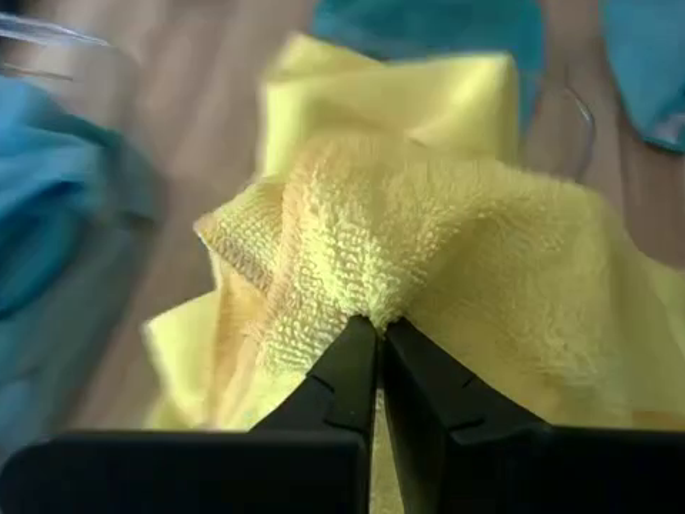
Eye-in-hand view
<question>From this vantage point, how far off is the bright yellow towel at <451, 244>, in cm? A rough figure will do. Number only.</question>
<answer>11</answer>
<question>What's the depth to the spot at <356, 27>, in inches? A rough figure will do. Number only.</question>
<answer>13</answer>
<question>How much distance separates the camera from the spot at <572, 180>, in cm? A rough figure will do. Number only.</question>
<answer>31</answer>
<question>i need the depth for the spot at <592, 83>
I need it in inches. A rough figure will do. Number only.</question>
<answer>14</answer>
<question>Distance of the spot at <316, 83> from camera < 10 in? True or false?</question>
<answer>true</answer>
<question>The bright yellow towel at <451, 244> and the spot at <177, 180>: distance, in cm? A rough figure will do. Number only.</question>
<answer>26</answer>
